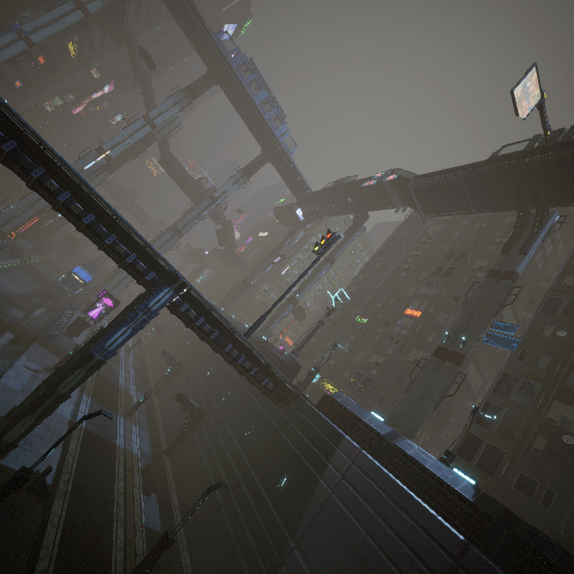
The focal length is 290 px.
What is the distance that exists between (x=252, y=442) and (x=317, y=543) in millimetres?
8580

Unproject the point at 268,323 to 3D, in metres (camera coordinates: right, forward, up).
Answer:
(-2.72, 42.53, -5.38)

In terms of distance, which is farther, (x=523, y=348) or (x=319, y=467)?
(x=523, y=348)

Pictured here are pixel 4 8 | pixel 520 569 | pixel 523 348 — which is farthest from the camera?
pixel 4 8

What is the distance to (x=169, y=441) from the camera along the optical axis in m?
28.5

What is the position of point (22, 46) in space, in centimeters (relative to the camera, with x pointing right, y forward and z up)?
(-3532, 3838, 3220)

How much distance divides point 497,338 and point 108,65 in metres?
108

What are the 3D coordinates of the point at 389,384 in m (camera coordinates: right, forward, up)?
(11.28, 31.52, -10.69)

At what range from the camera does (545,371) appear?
22188mm

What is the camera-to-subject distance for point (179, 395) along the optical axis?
2597 cm

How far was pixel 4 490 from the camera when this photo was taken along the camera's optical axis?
10.7 metres

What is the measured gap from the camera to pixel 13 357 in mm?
21859

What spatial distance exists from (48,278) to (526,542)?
61.0m

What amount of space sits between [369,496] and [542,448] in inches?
605

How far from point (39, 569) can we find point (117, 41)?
7739cm

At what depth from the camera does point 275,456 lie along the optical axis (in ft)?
65.4

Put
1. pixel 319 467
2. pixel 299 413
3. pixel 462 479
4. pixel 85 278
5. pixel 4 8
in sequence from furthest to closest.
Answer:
pixel 4 8
pixel 85 278
pixel 299 413
pixel 319 467
pixel 462 479

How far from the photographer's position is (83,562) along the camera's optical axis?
505 inches

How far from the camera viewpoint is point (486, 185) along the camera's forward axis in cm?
2770

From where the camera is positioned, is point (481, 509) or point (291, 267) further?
point (291, 267)

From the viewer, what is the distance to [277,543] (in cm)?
1559

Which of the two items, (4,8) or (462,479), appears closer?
(462,479)

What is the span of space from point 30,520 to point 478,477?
86.8 feet
